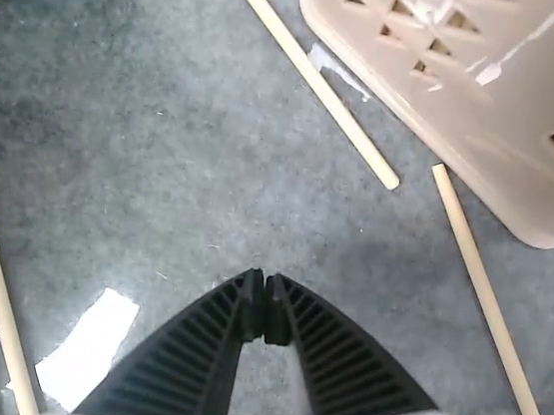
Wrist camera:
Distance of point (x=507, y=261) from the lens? 16.9 cm from the camera.
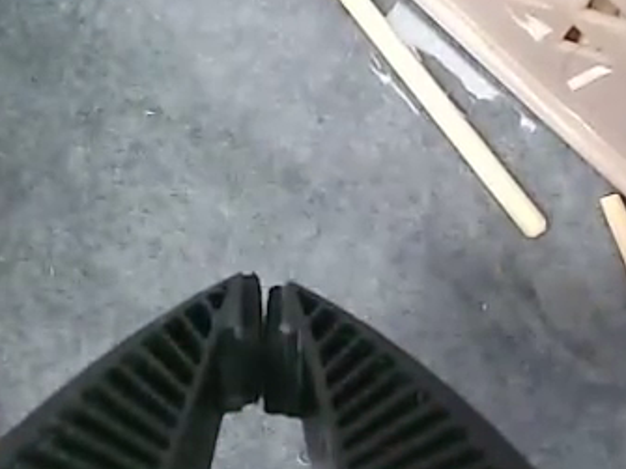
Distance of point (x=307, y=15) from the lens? 20.2 cm from the camera.
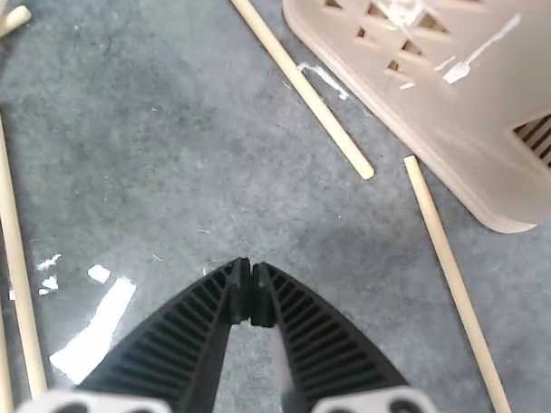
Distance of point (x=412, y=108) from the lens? 14.9 cm from the camera.
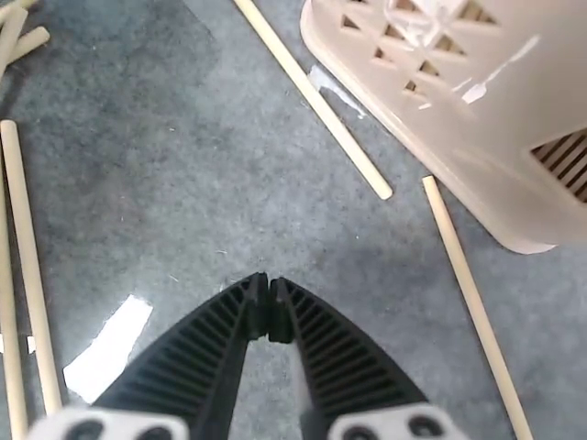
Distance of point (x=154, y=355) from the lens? 9.3 cm from the camera.
